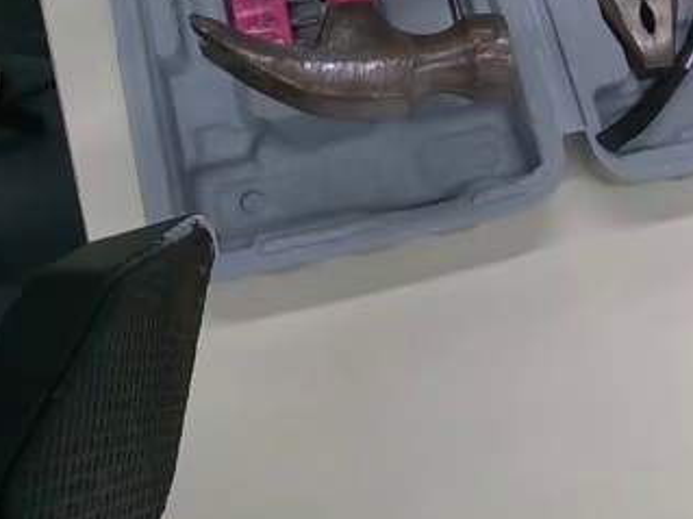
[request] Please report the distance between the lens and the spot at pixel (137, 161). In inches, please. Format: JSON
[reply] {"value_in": 9.6}
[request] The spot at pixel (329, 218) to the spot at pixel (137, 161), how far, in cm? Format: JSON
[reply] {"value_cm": 5.5}
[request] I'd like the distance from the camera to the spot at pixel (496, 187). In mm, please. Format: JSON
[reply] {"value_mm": 234}
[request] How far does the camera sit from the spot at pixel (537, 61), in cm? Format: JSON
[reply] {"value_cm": 24.1}
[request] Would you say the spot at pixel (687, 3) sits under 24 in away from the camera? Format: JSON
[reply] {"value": true}
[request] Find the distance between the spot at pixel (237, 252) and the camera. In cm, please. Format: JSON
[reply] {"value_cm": 23.5}
